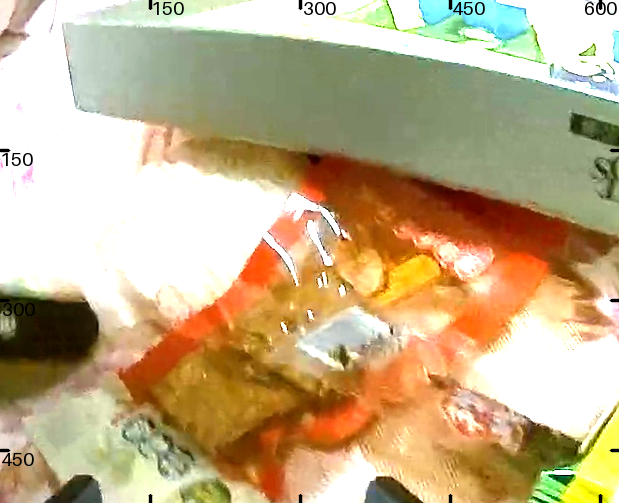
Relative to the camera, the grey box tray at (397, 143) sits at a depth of 17cm.
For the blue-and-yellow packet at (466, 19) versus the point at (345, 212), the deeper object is the blue-and-yellow packet at (466, 19).
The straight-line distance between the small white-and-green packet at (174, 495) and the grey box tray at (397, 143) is 11cm.
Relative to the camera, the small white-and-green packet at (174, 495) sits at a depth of 16cm.
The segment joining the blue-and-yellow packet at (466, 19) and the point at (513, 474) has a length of 29cm.
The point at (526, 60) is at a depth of 32cm.
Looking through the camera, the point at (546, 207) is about 15cm away.
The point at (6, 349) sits 14cm from the camera.
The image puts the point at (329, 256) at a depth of 20cm.
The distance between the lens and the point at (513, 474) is 16cm.
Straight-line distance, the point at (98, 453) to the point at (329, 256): 9cm.
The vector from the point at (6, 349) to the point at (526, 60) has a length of 29cm.
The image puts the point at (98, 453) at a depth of 17cm.
